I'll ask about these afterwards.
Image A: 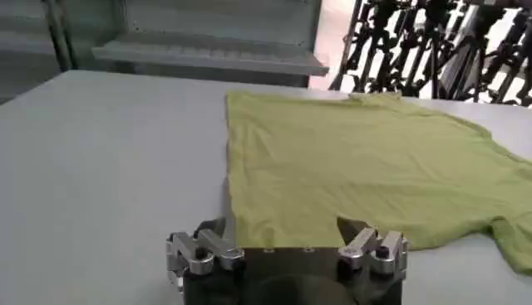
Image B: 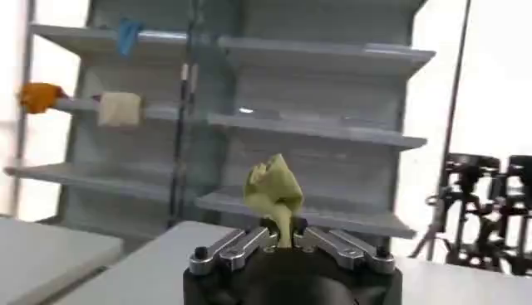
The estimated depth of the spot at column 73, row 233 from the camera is 527 mm.
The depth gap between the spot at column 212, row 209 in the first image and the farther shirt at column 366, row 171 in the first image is 95 mm.
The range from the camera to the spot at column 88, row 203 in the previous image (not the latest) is 273 mm.
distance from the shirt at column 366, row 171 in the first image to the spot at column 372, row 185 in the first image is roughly 30 mm
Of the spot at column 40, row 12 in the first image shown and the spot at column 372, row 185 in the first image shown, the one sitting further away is the spot at column 40, row 12 in the first image shown.
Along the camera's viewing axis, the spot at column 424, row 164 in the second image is 1442 mm out.
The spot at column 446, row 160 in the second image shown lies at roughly 953 mm from the camera.
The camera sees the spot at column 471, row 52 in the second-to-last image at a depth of 1334 mm.
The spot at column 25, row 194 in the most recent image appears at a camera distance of 1922 mm.
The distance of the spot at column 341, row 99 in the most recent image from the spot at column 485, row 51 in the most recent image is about 871 mm.
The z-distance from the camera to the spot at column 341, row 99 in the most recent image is 1459 mm.
